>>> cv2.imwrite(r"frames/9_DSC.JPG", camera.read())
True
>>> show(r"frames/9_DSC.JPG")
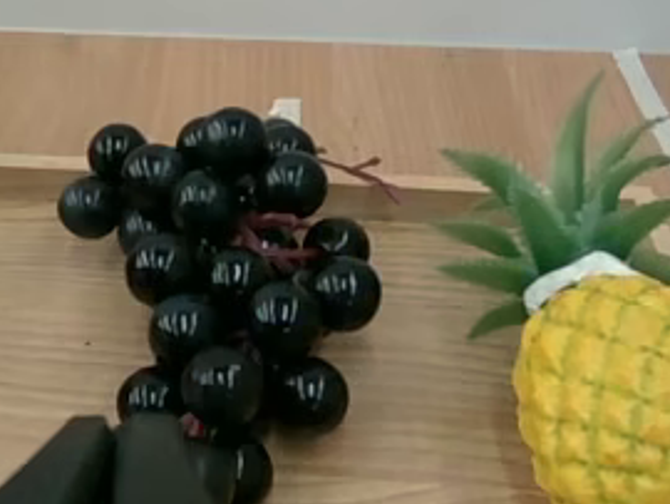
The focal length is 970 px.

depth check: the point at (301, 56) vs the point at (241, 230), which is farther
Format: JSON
{"value": "point at (301, 56)"}
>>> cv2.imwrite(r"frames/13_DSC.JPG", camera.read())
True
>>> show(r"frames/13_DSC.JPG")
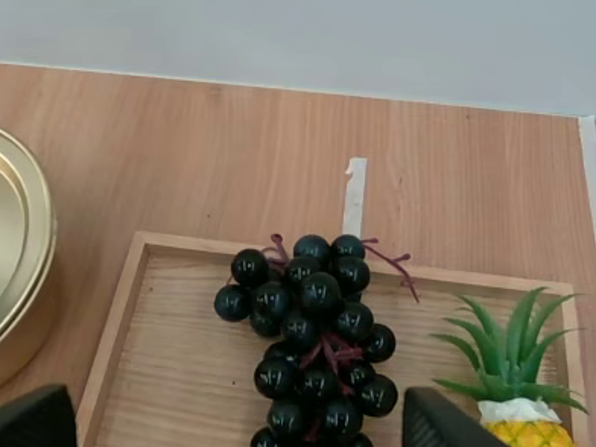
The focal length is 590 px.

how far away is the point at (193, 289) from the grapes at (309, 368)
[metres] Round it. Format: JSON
{"value_m": 0.10}
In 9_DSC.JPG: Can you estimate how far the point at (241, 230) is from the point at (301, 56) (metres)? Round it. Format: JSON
{"value_m": 0.20}
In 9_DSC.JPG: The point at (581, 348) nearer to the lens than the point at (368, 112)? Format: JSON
{"value": true}
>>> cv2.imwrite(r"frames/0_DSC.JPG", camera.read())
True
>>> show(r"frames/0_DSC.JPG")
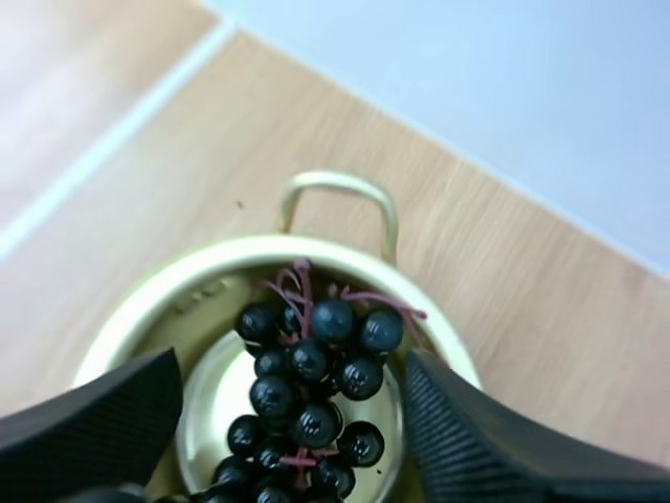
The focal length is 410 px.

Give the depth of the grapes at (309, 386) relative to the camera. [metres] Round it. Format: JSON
{"value_m": 0.16}
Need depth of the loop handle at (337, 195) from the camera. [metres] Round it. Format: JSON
{"value_m": 0.27}
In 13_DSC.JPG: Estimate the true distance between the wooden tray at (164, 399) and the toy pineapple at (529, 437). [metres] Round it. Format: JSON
{"value_m": 0.19}
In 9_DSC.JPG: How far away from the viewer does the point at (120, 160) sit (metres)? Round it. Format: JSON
{"value_m": 0.30}
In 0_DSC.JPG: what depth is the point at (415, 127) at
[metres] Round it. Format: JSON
{"value_m": 0.29}
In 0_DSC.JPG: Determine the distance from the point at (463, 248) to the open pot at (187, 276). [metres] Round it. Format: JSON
{"value_m": 0.17}
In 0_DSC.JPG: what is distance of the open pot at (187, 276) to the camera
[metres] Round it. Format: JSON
{"value_m": 0.18}
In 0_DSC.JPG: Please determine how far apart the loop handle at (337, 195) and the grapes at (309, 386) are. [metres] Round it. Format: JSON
{"value_m": 0.14}
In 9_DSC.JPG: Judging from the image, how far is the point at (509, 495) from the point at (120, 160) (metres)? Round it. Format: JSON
{"value_m": 0.15}
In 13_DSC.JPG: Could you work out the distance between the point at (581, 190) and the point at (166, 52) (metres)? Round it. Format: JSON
{"value_m": 0.31}
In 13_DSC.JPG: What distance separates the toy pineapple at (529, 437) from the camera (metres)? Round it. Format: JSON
{"value_m": 0.25}
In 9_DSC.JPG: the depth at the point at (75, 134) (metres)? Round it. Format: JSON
{"value_m": 0.40}
